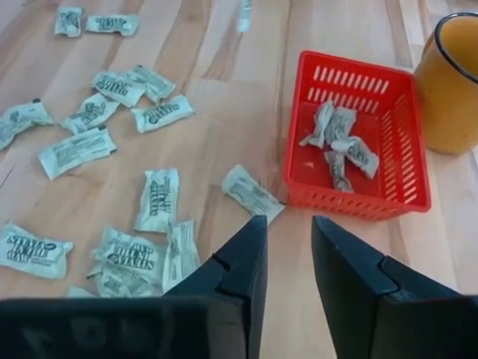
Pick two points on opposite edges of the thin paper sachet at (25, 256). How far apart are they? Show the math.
True size ~ 2.5 cm
Endpoints: (21, 270), (33, 235)
Size in the image = sqrt((33 - 21)**2 + (270 - 235)**2) = 37 px
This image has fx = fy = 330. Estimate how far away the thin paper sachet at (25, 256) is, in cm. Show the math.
Distance from the camera = focal length * true size / size in the image = 330 * 2.5 / 37 = 22.3 cm
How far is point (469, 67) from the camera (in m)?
0.336
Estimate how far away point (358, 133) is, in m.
0.336
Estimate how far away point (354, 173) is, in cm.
30.9
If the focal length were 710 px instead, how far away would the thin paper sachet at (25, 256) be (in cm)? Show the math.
Distance from the camera = focal length * true size / size in the image = 710 * 2.5 / 37 = 48.0 cm
